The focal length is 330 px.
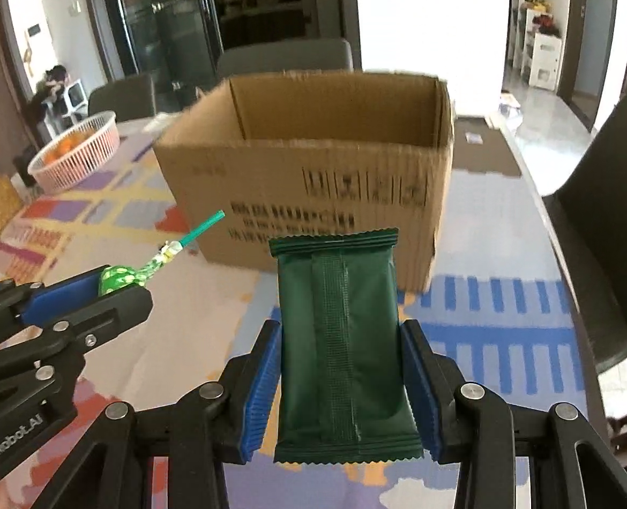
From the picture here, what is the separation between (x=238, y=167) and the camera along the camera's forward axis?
0.748 ft

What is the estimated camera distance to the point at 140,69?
5.292 ft

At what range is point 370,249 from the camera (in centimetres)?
12.8

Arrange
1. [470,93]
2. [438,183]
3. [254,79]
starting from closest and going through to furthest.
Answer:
[438,183] → [254,79] → [470,93]

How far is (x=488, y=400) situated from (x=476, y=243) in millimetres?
280

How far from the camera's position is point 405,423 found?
3.97 inches

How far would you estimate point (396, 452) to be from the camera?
0.317 ft

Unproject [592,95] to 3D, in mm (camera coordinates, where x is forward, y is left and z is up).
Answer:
(1974, -2569, 1469)

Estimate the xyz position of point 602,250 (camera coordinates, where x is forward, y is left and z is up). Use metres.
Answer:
(0.489, -0.592, 0.001)

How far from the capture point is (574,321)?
0.231 meters

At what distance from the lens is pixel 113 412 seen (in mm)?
67

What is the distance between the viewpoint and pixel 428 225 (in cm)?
21.7

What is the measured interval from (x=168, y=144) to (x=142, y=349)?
193 millimetres

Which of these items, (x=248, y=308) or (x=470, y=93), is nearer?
(x=248, y=308)

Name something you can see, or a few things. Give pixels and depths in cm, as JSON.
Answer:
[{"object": "dark green snack packet", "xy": [343, 348], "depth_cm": 11.4}]

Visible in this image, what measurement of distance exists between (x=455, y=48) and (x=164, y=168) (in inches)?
50.23

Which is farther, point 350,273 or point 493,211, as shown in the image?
point 493,211

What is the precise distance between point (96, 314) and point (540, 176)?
202.8cm
